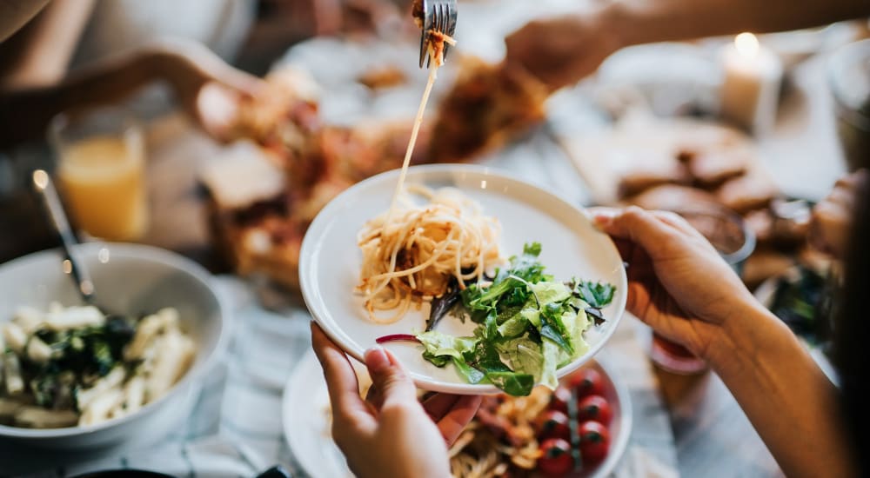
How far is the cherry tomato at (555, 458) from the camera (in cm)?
77.1
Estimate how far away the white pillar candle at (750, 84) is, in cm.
121.4
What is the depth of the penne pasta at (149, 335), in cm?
84.6
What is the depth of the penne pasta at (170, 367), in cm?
83.0
